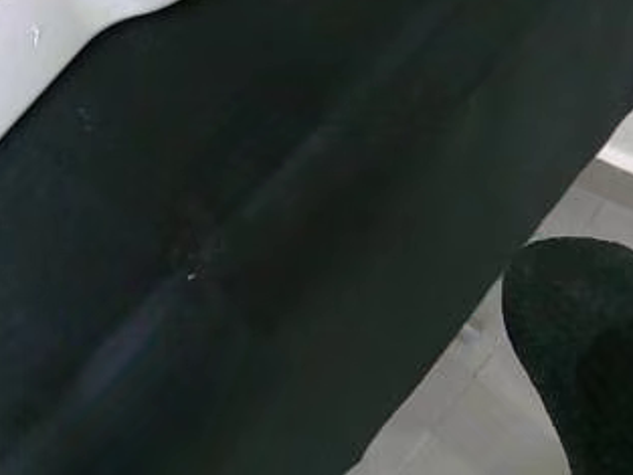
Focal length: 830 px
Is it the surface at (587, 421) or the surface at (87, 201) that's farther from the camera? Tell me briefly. Farther: the surface at (87, 201)
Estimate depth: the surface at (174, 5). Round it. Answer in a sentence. It's about 23 centimetres away.
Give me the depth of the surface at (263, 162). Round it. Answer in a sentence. It's 21 centimetres away.
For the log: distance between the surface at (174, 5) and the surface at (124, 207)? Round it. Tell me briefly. About 7 centimetres, straight-line.
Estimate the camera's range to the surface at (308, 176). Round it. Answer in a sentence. It's about 21 centimetres away.
